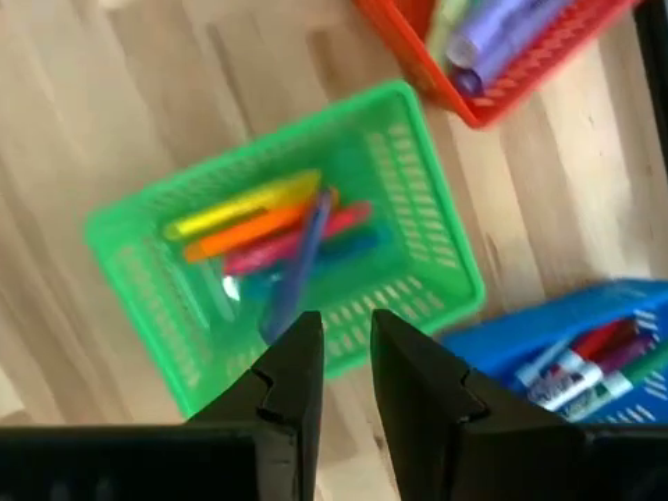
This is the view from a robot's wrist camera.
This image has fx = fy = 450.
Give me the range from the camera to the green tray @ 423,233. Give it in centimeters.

I'd estimate 23.8 cm.

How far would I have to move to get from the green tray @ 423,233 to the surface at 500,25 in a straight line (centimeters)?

Looks like 10.3 cm.

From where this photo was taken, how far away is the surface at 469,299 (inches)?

Depth: 8.8 in.

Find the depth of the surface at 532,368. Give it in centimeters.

Approximately 29.0 cm.

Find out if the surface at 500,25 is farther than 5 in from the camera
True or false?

True.

